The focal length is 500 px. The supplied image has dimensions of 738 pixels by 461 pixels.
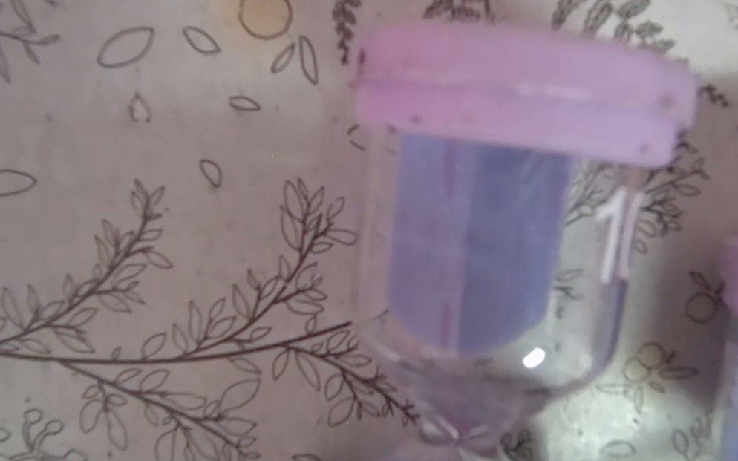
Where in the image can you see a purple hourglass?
(479, 238)

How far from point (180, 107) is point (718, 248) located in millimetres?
98

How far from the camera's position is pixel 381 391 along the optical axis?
0.311ft

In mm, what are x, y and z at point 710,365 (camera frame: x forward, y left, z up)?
(88, -65, -24)

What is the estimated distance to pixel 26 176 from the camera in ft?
0.31

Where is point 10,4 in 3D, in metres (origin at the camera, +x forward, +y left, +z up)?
(0.089, 0.058, 0.035)

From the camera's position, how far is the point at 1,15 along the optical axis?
0.09 m

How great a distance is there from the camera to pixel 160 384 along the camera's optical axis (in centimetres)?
9.8

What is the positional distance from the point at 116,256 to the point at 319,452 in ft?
0.16

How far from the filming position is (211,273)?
3.70 inches

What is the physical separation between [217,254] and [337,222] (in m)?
0.02

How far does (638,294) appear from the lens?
86 millimetres

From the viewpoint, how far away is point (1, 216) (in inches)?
3.77

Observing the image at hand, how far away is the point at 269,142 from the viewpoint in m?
0.09

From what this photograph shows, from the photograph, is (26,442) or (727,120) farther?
(26,442)

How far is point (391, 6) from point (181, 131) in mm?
41
